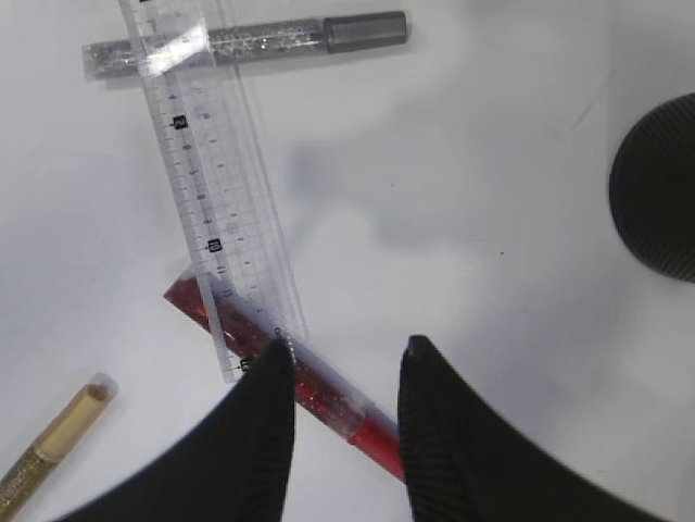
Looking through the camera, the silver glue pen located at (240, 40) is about 210 mm away.
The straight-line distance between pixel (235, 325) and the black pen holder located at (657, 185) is 180 mm.
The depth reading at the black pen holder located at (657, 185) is 214 mm.
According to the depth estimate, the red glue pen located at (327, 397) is 224 mm from the camera.
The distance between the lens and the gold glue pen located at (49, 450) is 221 mm.
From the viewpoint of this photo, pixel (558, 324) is 232 mm away.
